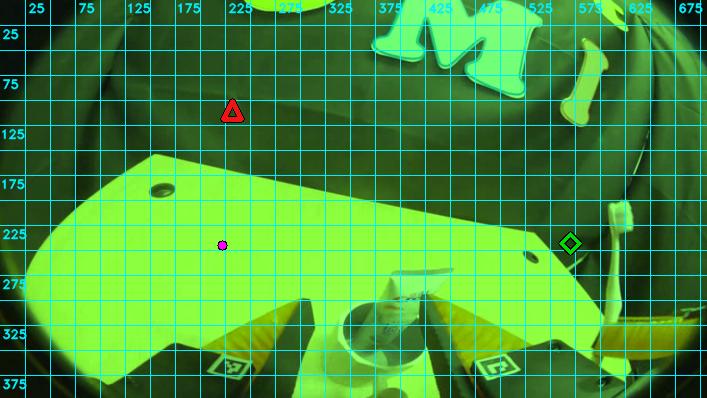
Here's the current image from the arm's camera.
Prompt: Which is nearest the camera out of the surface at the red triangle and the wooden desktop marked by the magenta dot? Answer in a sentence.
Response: The wooden desktop marked by the magenta dot is nearer the lens.

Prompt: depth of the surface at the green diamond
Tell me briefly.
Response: 71 centimeters.

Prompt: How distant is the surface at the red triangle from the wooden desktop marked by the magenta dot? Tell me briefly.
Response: Roughly 38 centimeters.

